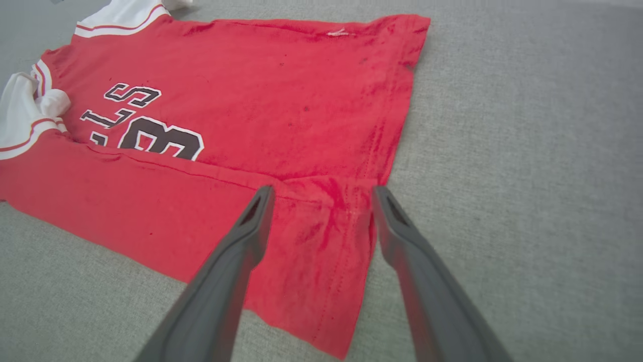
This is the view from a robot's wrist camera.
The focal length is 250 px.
the spot at pixel (68, 250) vs the spot at pixel (122, 57) farther	The spot at pixel (122, 57)
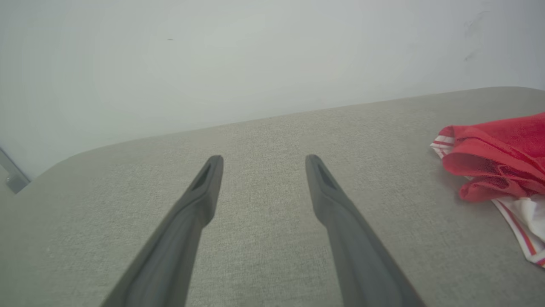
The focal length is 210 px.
the spot at pixel (477, 180) vs the spot at pixel (444, 44) farther	The spot at pixel (444, 44)
